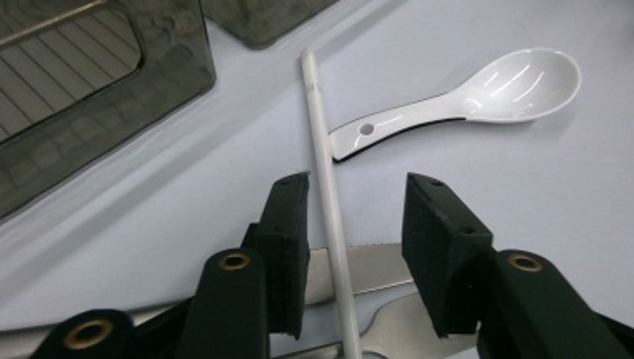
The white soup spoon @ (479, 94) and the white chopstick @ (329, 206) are 9.9 centimetres apart.
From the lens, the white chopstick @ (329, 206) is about 15.9 centimetres away.
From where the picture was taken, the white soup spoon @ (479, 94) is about 18.4 centimetres away.
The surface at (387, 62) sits 21.0 centimetres from the camera.
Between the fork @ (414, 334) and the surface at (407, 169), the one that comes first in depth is the fork @ (414, 334).
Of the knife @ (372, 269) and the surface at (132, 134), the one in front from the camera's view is the knife @ (372, 269).
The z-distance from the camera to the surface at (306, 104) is 19.1 centimetres.
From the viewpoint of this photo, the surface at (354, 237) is 15.3 centimetres away.
